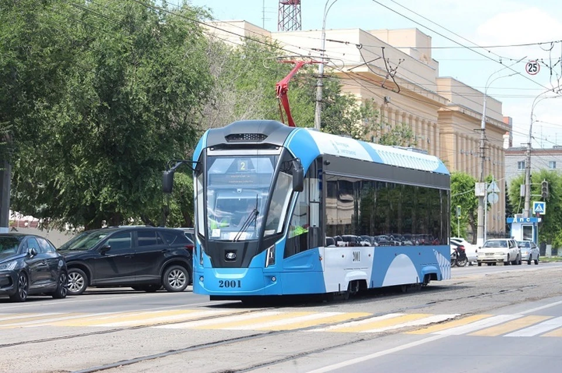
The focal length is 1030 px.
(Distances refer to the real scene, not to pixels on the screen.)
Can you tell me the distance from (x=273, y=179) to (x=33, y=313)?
501cm

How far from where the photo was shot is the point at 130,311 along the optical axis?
18844 mm

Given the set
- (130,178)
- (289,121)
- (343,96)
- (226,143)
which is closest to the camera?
(226,143)

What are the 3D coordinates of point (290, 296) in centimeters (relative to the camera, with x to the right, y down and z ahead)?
(21, 236, 2211)

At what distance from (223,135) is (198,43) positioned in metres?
20.3

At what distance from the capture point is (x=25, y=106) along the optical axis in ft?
86.5

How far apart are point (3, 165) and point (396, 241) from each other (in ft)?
37.0

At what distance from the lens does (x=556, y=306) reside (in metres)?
20.0

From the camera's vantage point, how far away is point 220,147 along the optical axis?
1920cm

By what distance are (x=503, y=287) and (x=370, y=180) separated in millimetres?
7625

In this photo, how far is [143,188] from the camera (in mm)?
34438

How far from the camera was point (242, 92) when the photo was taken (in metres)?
49.5

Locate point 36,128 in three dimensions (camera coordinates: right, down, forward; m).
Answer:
(-6.51, -1.55, 27.44)

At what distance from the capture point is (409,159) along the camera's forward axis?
24469mm

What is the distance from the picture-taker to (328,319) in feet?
54.0

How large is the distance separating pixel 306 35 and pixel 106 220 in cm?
4490

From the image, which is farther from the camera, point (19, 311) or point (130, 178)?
point (130, 178)

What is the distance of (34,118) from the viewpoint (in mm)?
26969

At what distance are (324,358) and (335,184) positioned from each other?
8.96 metres

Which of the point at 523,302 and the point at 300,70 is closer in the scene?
the point at 523,302

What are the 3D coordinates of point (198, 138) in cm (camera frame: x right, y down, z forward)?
(-305, -176, 3788)

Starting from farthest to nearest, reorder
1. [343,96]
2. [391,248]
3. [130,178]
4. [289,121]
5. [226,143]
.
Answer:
1. [343,96]
2. [130,178]
3. [289,121]
4. [391,248]
5. [226,143]
